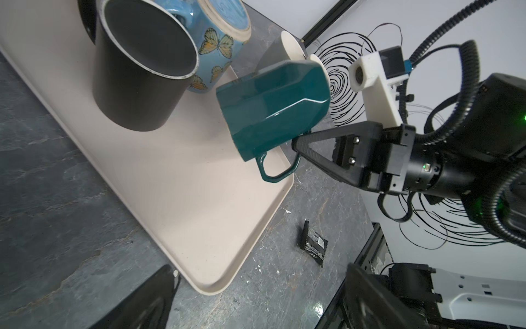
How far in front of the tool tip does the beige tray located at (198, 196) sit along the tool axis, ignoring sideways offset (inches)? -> 5.7
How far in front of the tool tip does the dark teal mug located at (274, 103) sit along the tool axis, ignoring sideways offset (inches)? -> 4.7
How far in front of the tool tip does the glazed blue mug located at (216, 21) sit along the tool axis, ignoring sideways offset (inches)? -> 7.6
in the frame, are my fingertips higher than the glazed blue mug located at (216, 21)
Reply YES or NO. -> NO
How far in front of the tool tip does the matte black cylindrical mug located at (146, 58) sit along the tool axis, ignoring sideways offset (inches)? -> 4.5
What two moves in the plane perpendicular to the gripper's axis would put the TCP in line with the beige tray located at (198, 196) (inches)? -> 3.2 left, then 2.2 down
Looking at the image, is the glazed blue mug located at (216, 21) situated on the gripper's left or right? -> left
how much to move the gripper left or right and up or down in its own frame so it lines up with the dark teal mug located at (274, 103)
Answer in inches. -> 0.6 right, then 2.4 up
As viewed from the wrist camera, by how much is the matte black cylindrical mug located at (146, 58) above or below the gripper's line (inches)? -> 3.7 up
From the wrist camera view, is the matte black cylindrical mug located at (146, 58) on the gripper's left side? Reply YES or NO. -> YES
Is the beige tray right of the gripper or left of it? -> left
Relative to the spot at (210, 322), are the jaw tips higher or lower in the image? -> higher
